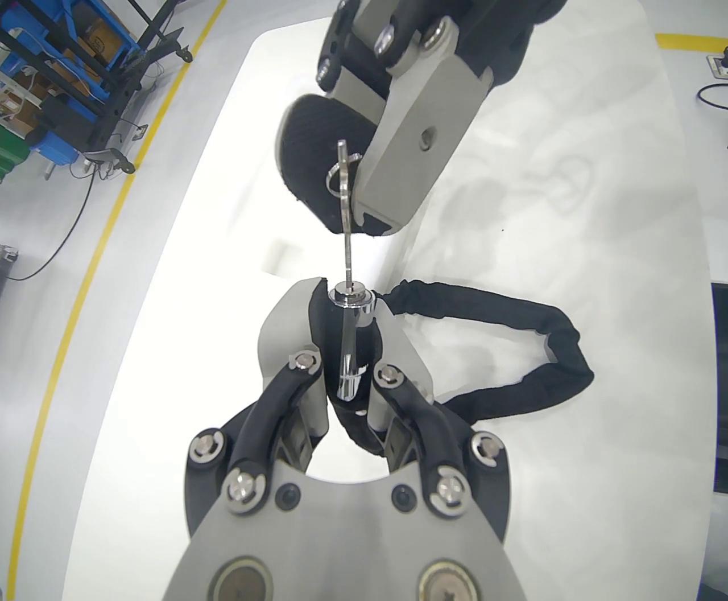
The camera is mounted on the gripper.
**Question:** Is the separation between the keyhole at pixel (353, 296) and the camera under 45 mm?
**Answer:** Nope.

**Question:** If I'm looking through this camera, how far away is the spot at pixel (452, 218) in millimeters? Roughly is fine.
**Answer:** 278 mm.

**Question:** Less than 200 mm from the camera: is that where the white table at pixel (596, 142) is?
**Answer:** Nope.

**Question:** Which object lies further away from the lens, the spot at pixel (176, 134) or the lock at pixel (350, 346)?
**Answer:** The spot at pixel (176, 134).

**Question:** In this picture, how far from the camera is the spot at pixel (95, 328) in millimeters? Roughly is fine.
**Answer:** 1340 mm.

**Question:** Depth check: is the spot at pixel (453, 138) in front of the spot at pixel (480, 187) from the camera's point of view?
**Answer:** Yep.

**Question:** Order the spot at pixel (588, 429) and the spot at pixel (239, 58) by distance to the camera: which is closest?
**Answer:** The spot at pixel (588, 429).

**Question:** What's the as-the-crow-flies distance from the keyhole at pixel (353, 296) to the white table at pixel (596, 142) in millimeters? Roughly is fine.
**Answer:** 338 mm.

